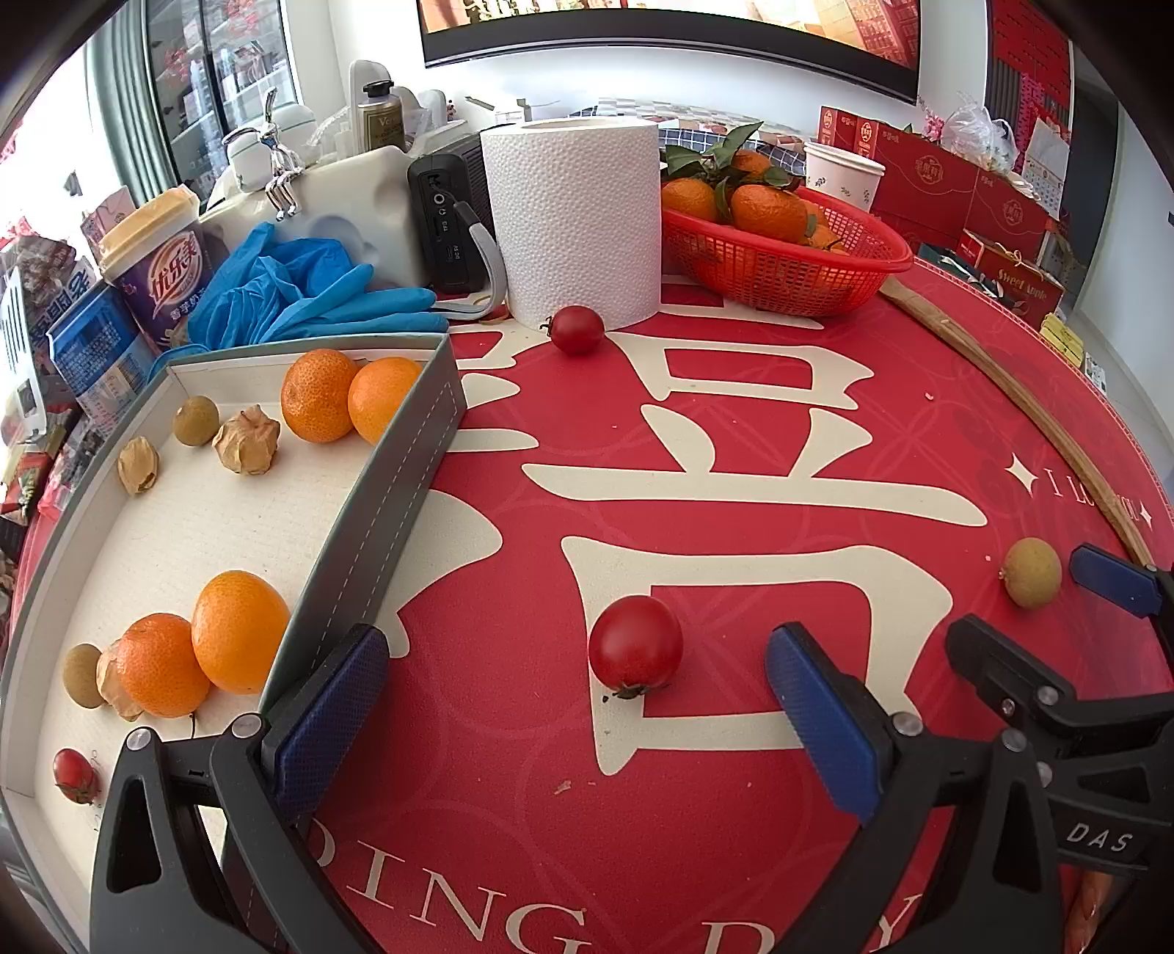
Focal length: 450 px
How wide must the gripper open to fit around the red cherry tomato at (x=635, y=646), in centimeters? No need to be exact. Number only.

2

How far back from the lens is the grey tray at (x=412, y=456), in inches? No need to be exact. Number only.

5

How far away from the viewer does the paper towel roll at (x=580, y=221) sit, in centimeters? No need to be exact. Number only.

16

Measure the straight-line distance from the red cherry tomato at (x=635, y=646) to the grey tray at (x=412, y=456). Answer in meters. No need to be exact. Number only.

0.09

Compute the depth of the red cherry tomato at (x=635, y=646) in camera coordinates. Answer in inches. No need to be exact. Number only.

4

